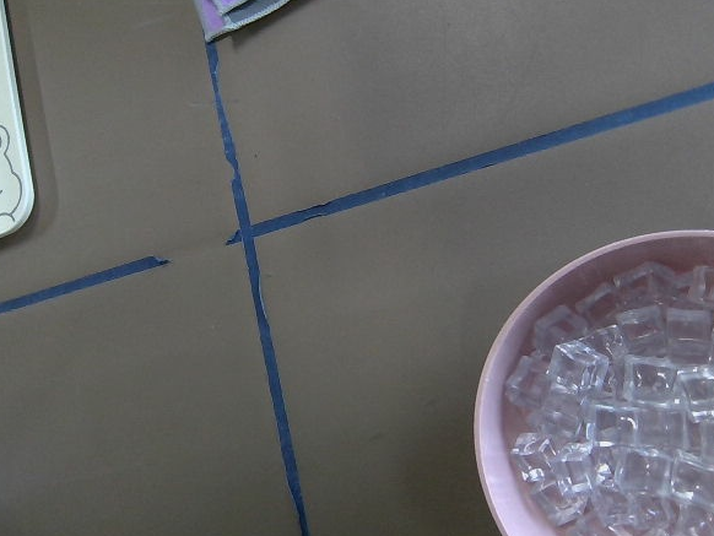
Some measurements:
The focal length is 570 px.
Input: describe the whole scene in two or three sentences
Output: The view looks down on a brown surface with strips of blue tape that cross left of centre, one of them with a gap in it. A round pink container full of clear, ice-like cubes is cut off by the right edge. At the top there's a corner of purple and grey fabric, and at the left edge part of a white item with a line drawing on it.
Input: Tell me how far it is between the point at [706, 218] and the point at [286, 413]. I need it in centimetres.
Output: 31.4 cm
Input: From this vantage point, how far off is the point at [706, 218] in centimetres?
Output: Depth: 35.0 cm.
Input: Determine whether the point at [313, 114] or the pink bowl @ [493, 465] is closer to the camera.
Output: The pink bowl @ [493, 465].
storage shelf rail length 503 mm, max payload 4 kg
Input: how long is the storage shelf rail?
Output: 503 mm
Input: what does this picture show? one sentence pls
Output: A brown surface marked with crossing lines of blue tape, with a pink bowl of clear cubes at the right and parts of a white object and a purple and grey cloth at the edges.
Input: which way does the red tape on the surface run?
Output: The tape is blue, not red; the strips cross each other.
